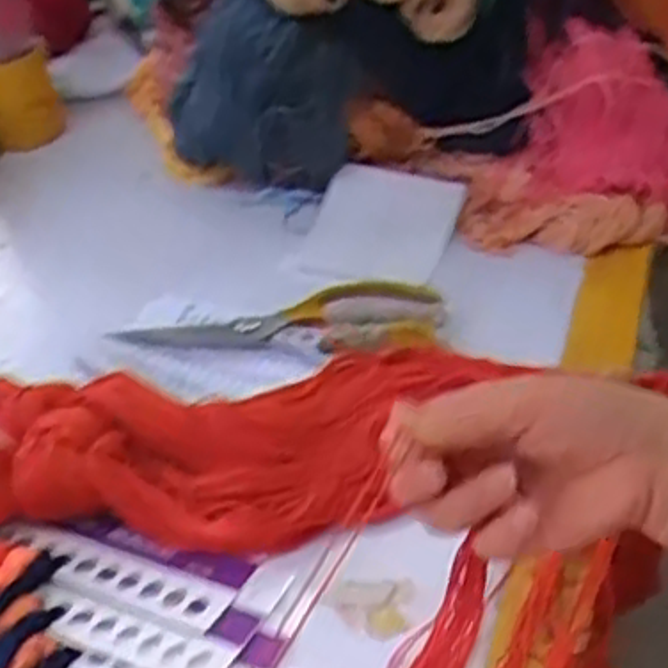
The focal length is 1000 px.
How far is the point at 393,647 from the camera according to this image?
460 millimetres

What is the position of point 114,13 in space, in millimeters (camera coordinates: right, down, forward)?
(-253, -371, 1215)

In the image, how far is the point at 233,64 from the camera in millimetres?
801

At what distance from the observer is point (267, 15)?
778mm

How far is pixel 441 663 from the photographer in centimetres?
45.3

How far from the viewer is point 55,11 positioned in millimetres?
1183

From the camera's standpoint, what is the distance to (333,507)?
0.53 m

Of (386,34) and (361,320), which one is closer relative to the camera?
(361,320)

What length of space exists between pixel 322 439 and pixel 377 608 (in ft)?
0.37

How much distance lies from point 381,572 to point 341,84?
426 millimetres

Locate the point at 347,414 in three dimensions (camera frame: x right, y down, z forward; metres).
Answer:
(0.008, 0.046, 0.571)

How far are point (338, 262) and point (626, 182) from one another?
241mm

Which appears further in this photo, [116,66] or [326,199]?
[116,66]

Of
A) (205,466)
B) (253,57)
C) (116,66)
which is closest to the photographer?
(205,466)

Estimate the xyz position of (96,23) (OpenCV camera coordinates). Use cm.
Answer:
(-28.5, -37.2, 126.3)

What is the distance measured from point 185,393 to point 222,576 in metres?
0.15

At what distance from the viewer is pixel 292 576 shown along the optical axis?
505mm

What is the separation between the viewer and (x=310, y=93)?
2.632 feet

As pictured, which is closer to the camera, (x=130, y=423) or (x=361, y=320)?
(x=130, y=423)

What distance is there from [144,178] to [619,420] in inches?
23.17

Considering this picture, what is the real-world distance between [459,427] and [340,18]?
0.50 m

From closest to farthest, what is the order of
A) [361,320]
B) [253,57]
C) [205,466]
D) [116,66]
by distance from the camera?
[205,466]
[361,320]
[253,57]
[116,66]

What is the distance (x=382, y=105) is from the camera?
0.83 metres
